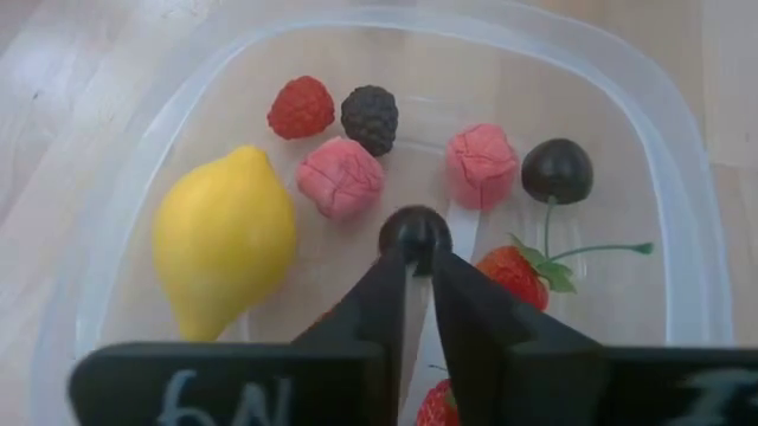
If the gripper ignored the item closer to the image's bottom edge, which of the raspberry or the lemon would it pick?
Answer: the raspberry
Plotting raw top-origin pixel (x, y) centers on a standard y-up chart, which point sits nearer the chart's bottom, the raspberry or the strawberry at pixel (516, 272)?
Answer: the raspberry
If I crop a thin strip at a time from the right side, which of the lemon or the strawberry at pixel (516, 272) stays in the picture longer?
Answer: the lemon
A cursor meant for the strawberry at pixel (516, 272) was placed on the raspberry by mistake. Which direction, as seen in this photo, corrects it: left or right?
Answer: right
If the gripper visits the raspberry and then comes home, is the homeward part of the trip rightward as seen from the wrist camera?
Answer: yes
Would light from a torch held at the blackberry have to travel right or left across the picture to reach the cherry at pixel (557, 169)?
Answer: right
